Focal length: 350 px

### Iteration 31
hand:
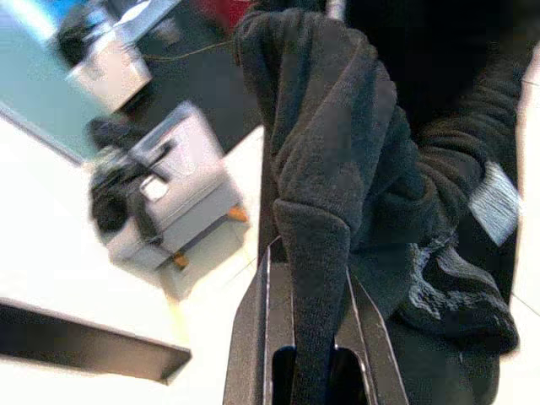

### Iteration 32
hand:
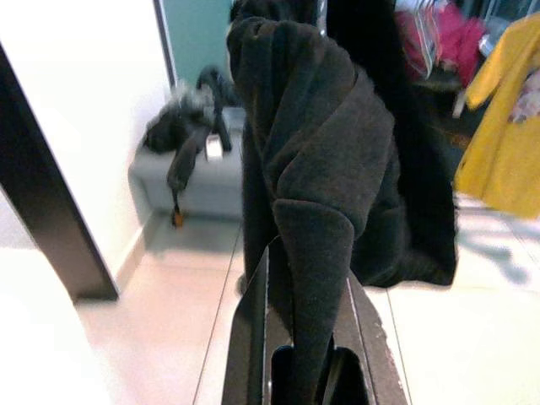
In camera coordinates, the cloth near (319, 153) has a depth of 91 mm.
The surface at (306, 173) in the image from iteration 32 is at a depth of 88 mm.
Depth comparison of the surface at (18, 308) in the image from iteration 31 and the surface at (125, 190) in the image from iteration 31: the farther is the surface at (125, 190) in the image from iteration 31.
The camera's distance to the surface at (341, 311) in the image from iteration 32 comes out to 69 mm.
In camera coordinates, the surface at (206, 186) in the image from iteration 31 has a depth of 1088 mm.
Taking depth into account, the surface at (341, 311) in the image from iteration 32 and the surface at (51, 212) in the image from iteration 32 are 998 mm apart.
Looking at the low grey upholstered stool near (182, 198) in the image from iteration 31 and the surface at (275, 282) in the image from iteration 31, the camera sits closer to the surface at (275, 282) in the image from iteration 31.
